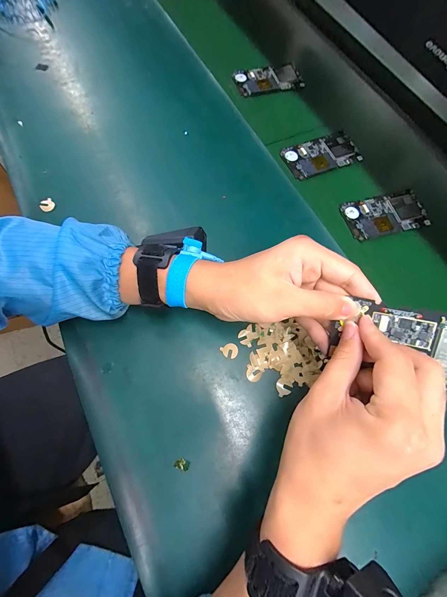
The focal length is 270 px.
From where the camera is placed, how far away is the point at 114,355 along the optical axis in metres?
0.31

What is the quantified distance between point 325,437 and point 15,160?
50.3cm

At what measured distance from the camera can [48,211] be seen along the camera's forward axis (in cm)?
37.2

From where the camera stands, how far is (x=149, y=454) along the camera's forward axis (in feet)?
0.90

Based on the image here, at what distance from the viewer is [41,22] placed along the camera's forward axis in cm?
49.0

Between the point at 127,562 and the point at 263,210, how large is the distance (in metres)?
0.54

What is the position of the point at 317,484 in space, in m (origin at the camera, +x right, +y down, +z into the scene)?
(0.061, 0.121, 0.179)

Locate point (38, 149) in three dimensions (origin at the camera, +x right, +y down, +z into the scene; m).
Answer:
(-0.270, -0.218, 0.400)

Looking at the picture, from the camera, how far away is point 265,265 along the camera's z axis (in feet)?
0.74

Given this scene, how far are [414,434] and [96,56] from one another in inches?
25.65

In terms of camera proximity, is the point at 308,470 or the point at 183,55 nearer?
the point at 308,470

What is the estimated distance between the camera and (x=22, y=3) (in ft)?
1.68

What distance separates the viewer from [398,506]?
0.915 ft

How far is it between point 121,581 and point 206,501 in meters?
0.26

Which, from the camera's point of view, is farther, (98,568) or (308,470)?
(98,568)

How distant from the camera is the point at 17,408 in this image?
1.388 ft

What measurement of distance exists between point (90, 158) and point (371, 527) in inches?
22.36

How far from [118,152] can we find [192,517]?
1.535ft

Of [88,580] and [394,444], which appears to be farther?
[88,580]

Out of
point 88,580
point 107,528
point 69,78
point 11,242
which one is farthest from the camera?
point 69,78

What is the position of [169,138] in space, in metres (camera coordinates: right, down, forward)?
(-0.083, -0.243, 0.418)

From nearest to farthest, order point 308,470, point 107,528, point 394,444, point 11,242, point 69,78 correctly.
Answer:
point 394,444, point 308,470, point 11,242, point 107,528, point 69,78

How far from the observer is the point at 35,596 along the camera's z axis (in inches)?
13.53
